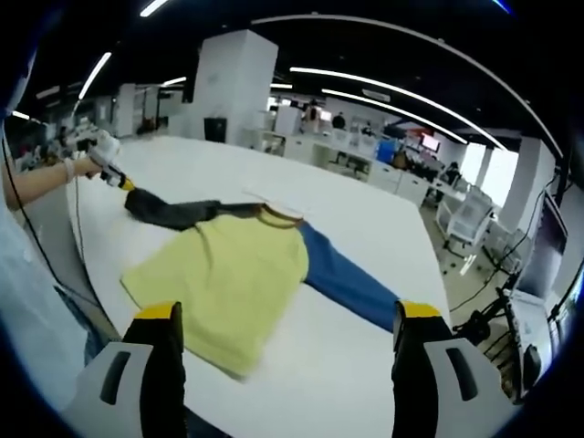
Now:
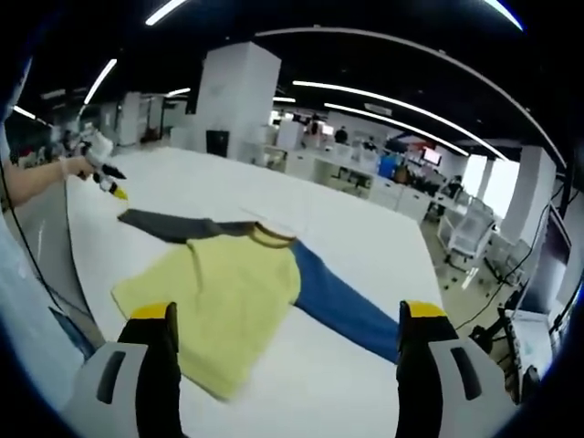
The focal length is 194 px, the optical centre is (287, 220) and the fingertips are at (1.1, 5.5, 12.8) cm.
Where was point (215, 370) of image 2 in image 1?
[228, 347]
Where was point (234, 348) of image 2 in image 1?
[246, 325]
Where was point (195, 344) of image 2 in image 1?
[207, 321]
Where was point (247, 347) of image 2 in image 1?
[259, 324]
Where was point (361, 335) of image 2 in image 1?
[370, 311]
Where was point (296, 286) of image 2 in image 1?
[304, 265]
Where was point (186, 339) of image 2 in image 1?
[198, 317]
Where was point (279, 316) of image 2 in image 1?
[290, 293]
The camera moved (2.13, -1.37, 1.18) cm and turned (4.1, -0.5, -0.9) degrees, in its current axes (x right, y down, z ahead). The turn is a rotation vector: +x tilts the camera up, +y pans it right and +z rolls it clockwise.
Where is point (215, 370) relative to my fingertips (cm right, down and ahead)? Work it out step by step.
In image 1: (228, 347)
Lens distortion: too large to triangulate
Estimated depth ≈ 19.2 cm
Right of the camera ≈ -9.9 cm
Down from the camera ≈ 20.6 cm
Offset = (right, down, depth) − fingertips = (-9.9, 20.6, 19.2) − (1.1, 5.5, 12.8) = (-11.0, 15.1, 6.4) cm
Is that point where the fingertips would close? no
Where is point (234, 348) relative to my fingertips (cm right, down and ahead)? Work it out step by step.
In image 1: (246, 325)
Lens distortion: too large to triangulate
Estimated depth ≈ 23.7 cm
Right of the camera ≈ -7.9 cm
Down from the camera ≈ 19.2 cm
Offset = (right, down, depth) − fingertips = (-7.9, 19.2, 23.7) − (1.1, 5.5, 12.8) = (-9.0, 13.7, 10.9) cm
Is that point where the fingertips would close? no
